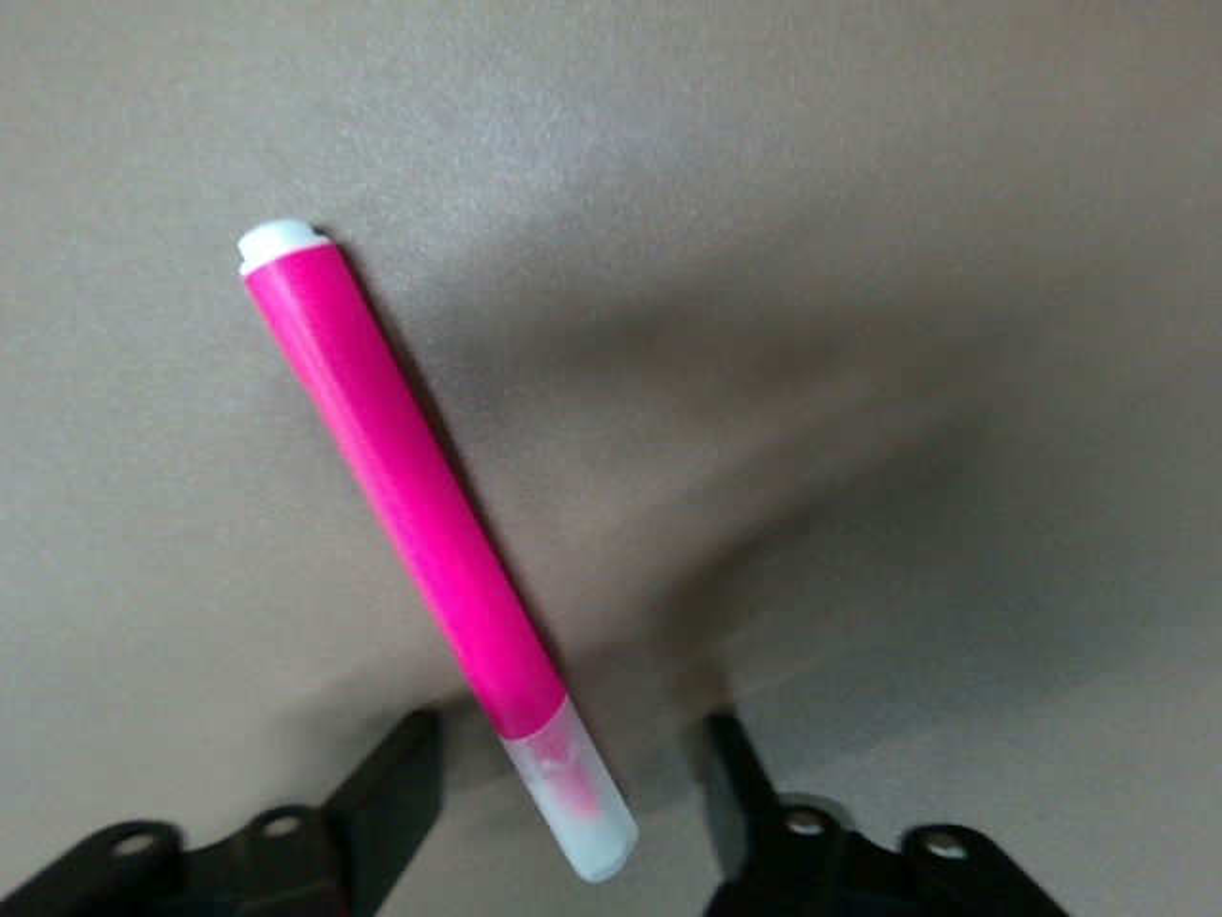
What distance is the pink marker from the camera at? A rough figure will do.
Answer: 11 cm
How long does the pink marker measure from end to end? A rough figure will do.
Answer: 13 cm
